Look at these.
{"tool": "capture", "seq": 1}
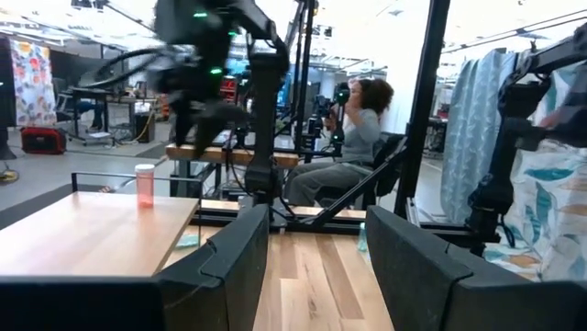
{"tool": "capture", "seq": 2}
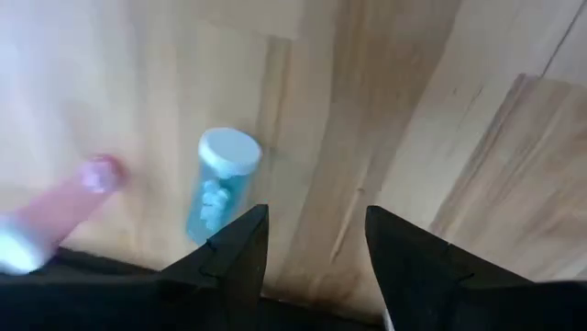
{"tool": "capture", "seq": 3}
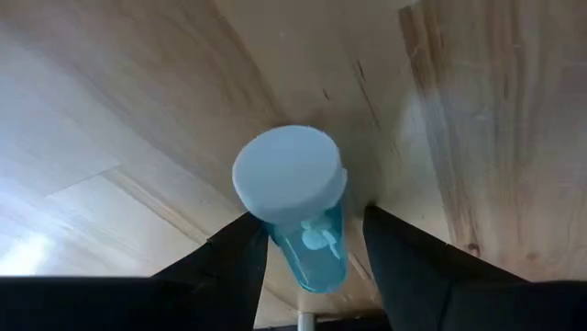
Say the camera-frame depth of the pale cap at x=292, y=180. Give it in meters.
Around 0.08 m.
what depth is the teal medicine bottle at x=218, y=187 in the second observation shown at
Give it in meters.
It's about 0.15 m away.
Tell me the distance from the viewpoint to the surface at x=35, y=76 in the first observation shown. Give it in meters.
Depth: 4.37 m.
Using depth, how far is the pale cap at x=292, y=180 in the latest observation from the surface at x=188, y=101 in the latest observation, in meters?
roughly 0.04 m
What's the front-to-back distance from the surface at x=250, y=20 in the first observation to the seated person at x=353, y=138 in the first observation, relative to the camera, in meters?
Approximately 1.56 m.
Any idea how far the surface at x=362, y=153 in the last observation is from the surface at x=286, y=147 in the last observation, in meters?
Around 0.03 m.
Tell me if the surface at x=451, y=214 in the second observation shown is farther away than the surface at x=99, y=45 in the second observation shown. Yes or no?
yes
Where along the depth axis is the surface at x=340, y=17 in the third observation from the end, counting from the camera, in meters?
Looks like 4.31 m.
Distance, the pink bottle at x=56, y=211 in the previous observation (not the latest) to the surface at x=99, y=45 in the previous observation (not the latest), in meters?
0.08 m
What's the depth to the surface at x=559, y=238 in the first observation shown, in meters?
Somewhere near 1.97 m.
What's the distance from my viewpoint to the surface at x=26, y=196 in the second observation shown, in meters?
Depth: 0.20 m.
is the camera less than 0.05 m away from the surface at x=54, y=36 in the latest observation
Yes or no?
no
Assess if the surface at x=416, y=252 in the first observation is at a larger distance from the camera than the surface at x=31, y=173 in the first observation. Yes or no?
no
